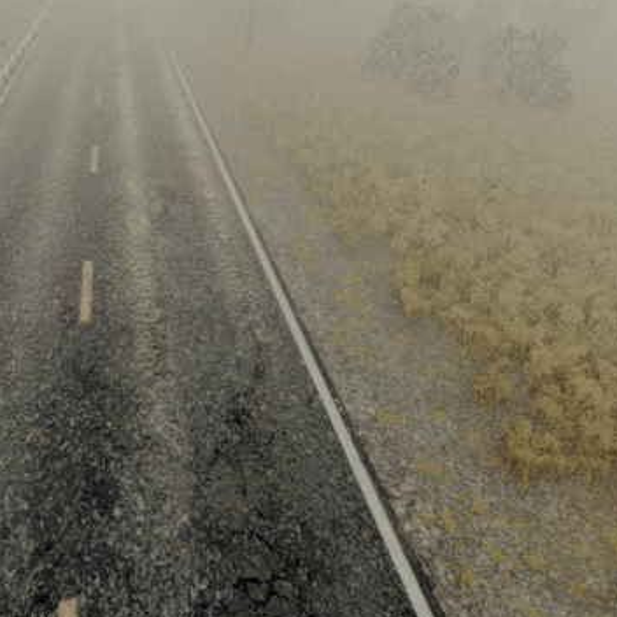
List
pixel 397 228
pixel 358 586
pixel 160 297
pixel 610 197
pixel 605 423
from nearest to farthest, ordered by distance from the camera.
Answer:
pixel 358 586, pixel 605 423, pixel 160 297, pixel 397 228, pixel 610 197

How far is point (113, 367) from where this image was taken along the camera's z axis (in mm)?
8631

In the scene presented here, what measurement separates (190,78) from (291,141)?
11784 mm

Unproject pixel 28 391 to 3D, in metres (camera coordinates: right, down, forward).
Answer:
(-4.16, 1.25, 8.01)

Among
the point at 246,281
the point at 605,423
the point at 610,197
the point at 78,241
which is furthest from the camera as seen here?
the point at 610,197

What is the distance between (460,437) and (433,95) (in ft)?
68.8

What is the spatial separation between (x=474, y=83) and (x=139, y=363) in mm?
25171

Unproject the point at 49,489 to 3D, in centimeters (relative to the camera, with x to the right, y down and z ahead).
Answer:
(-319, 224, 659)

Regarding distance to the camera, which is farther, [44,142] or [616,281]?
[44,142]

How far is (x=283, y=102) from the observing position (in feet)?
78.5

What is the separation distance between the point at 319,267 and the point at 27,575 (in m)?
8.40

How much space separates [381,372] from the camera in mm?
9510

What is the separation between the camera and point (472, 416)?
878cm

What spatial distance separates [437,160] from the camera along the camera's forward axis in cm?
1888

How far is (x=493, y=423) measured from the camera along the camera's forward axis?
8.69 metres

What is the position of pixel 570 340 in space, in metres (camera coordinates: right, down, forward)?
(4.75, 0.63, 10.54)

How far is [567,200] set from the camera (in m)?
16.4

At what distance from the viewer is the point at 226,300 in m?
10.6

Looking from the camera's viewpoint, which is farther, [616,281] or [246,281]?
[616,281]

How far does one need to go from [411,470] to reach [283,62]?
90.1 feet

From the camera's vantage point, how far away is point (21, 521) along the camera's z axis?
20.3 ft
